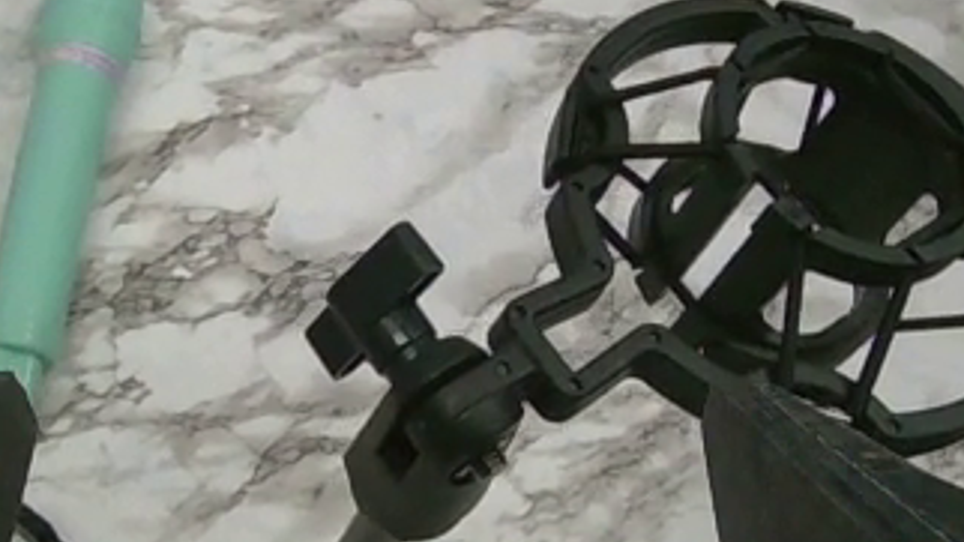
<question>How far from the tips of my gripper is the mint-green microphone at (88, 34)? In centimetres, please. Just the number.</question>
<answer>40.1</answer>
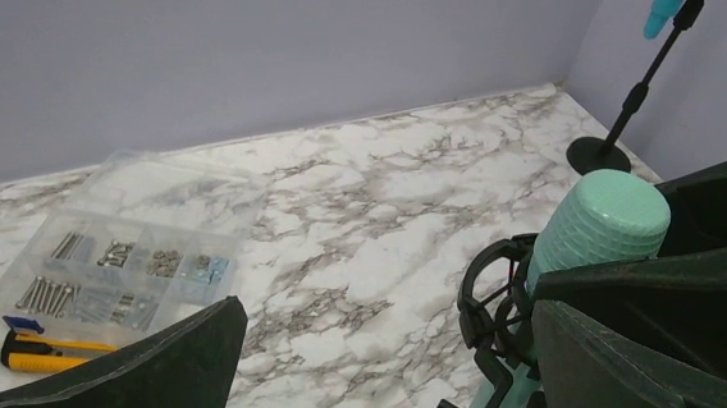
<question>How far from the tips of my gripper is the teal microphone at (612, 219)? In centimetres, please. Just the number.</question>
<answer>8.6</answer>
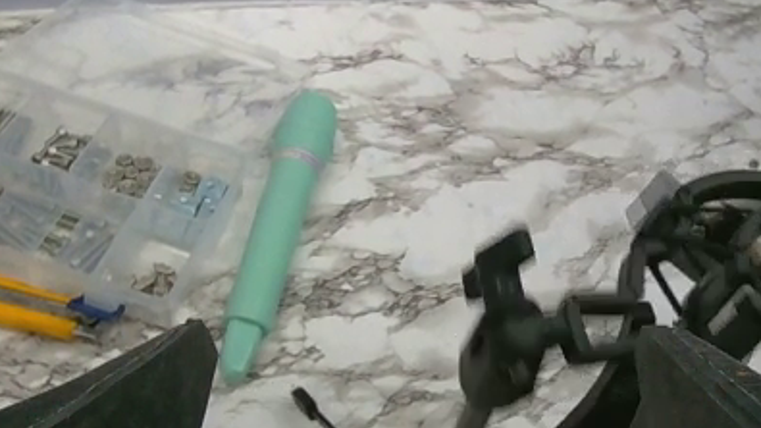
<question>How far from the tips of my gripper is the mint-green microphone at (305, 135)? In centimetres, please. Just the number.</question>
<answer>43.6</answer>
